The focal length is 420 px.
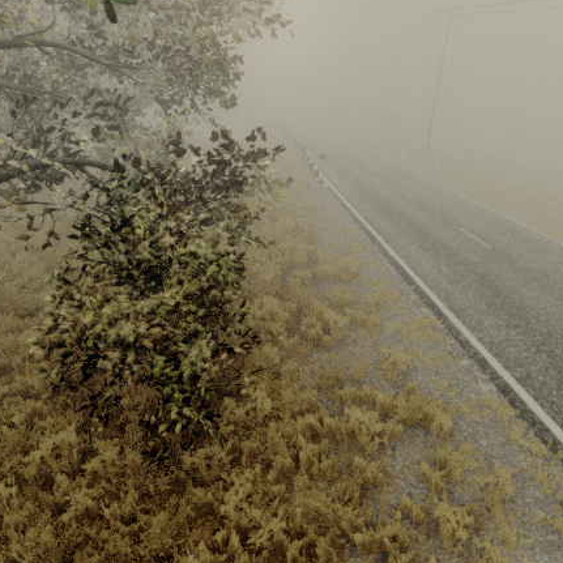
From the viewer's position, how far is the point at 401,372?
7.76m

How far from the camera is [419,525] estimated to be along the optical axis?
499 centimetres

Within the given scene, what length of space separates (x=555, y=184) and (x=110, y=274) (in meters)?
30.1

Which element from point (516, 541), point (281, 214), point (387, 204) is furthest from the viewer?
point (387, 204)

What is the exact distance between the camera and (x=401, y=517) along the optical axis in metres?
5.08

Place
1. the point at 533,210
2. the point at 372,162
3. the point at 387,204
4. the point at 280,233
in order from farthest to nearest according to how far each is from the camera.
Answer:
the point at 372,162
the point at 533,210
the point at 387,204
the point at 280,233

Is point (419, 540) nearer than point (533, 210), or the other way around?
point (419, 540)

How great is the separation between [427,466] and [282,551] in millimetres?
2132

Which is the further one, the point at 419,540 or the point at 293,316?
the point at 293,316

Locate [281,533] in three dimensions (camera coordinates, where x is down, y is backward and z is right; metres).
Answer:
(2.87, -4.84, 0.03)

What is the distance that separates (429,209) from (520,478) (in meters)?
14.7

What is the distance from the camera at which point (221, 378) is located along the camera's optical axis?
742 cm

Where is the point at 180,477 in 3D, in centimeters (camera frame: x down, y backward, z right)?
(255, -565, -128)

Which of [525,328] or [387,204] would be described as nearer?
[525,328]

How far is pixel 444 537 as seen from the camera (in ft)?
15.4

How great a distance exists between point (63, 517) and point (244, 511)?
2.07 meters

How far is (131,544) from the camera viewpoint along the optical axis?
455cm

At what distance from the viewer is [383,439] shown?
621 cm

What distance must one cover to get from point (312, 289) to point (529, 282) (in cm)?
614

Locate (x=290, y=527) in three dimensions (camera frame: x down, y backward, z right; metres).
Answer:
(3.00, -5.18, 0.14)
